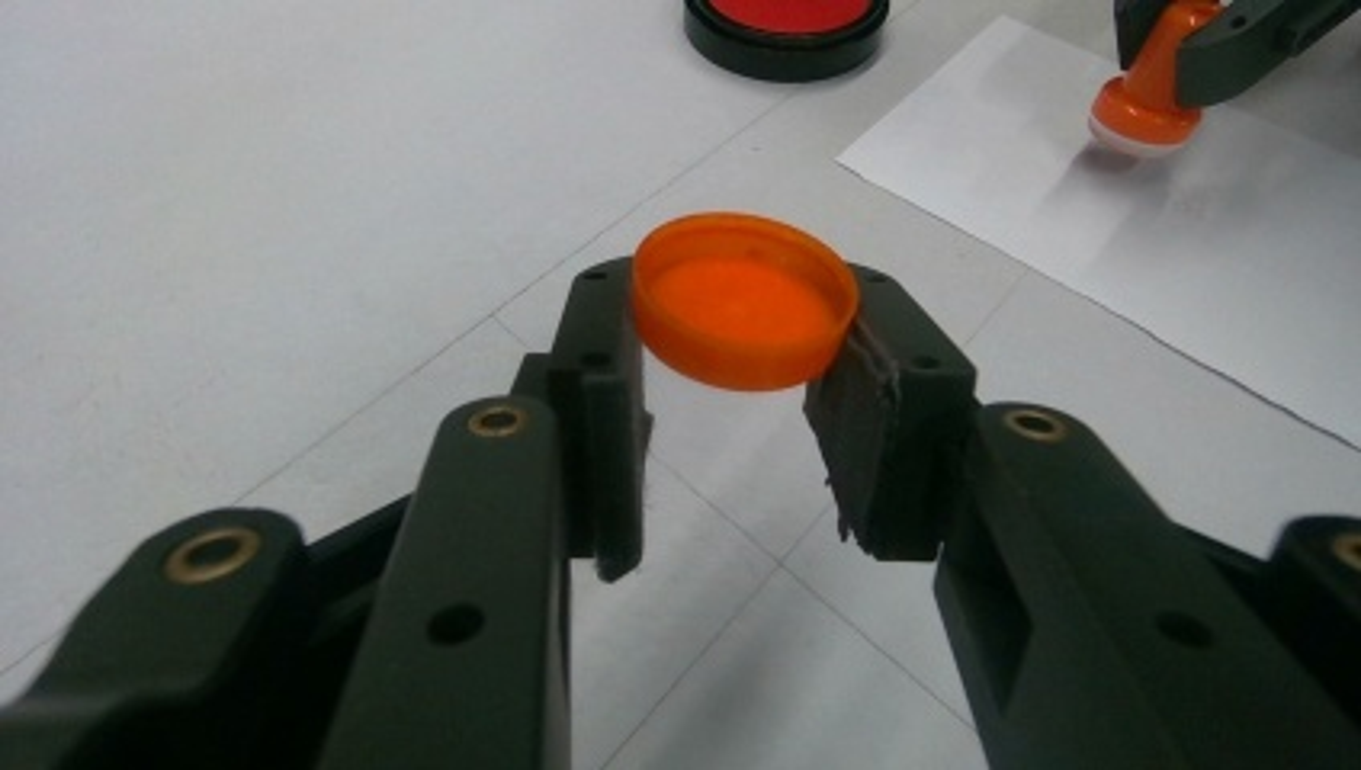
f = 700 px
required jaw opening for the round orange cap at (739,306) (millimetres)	31
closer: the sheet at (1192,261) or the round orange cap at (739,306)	round orange cap
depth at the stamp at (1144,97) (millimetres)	180
